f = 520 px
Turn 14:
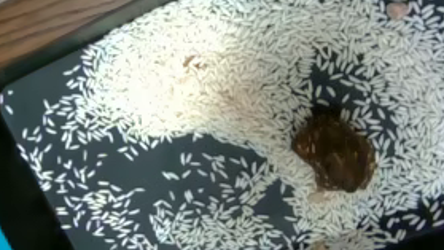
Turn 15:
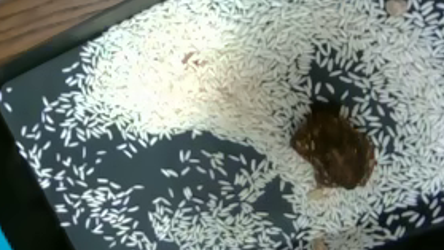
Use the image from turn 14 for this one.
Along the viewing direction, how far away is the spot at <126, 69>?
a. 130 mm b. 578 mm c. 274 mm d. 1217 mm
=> c.
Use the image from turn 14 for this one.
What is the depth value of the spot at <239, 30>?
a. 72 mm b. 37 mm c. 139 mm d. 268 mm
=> d.
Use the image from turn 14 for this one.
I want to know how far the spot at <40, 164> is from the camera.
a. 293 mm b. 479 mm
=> a.
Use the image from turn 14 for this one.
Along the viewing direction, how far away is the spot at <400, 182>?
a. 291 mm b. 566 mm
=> a.
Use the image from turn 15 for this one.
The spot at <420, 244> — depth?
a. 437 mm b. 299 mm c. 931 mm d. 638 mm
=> b.
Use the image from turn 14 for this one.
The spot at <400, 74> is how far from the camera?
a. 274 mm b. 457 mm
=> a.
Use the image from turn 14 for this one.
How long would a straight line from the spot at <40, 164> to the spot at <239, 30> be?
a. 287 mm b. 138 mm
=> b.
